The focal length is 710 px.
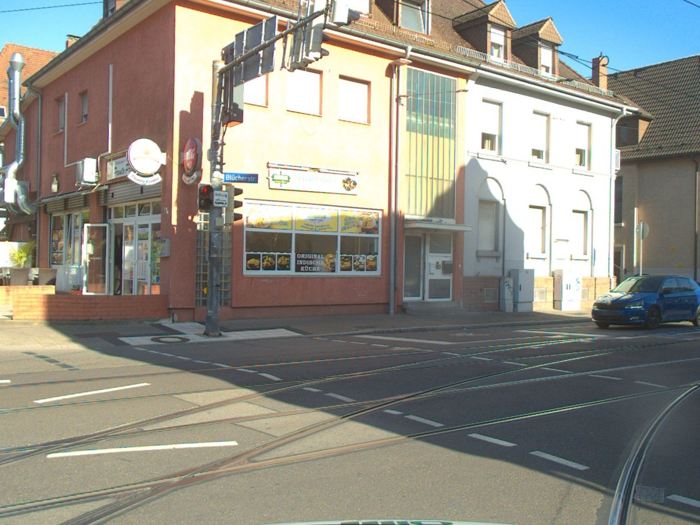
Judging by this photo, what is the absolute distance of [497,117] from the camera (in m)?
24.0

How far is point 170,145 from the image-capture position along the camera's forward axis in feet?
55.6

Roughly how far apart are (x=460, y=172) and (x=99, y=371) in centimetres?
1487

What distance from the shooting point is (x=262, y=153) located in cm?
1815

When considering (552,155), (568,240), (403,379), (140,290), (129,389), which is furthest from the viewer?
(568,240)

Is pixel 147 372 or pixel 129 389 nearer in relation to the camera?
pixel 129 389

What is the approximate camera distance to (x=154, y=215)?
18.6 meters

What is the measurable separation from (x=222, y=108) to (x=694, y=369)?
34.2 ft

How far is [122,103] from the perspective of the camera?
64.1ft

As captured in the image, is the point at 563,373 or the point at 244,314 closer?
the point at 563,373

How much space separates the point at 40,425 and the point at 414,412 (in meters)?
3.60

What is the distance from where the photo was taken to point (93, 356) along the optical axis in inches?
478

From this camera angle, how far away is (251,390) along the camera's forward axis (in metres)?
8.57

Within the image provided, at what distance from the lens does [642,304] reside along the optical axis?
1855 centimetres

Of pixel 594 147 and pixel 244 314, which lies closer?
pixel 244 314

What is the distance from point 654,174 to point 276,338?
2711cm

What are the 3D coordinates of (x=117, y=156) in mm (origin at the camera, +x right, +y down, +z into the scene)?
(-6424, -2796, 19609)

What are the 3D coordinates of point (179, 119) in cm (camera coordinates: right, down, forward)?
(-403, -322, 1674)

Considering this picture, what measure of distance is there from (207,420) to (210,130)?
11486mm

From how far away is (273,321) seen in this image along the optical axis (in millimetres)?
17972

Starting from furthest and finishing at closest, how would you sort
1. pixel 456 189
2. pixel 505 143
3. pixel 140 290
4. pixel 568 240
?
pixel 568 240 → pixel 505 143 → pixel 456 189 → pixel 140 290

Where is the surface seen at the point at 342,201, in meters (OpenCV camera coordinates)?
(-0.20, -1.61, 19.69)

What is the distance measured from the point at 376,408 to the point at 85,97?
18.6 meters
